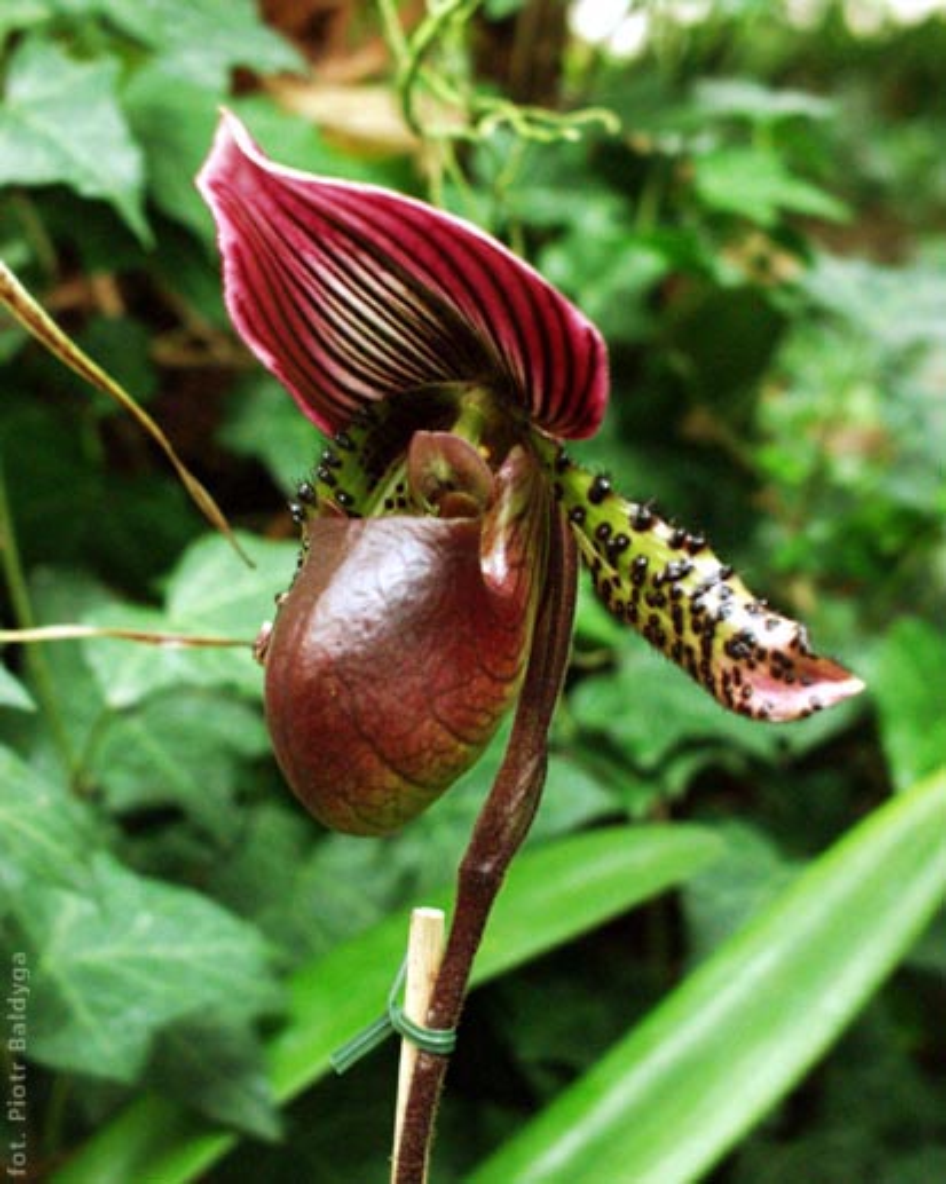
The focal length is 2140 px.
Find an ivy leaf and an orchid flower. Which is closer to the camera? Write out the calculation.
Ivy leaf: at (133, 969), depth ≈ 42.8 cm
Orchid flower: at (447, 493), depth ≈ 30.4 cm
Depths: 30.4 < 42.8
Closer to the camera: orchid flower
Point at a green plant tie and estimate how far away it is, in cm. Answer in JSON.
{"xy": [392, 1027], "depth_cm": 30.3}
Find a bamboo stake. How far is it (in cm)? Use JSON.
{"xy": [418, 1001], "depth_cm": 29.9}
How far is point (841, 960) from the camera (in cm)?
42.4
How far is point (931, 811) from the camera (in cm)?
44.5
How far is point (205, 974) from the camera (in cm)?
42.8
